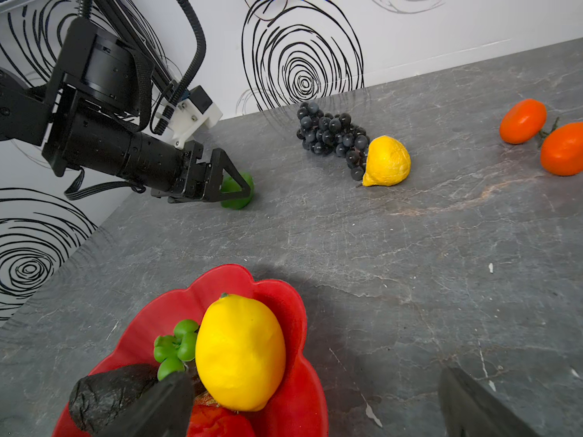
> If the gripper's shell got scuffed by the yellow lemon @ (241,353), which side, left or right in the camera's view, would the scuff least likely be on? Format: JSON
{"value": "right"}
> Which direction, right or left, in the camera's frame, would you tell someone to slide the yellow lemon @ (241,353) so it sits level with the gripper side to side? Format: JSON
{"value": "right"}
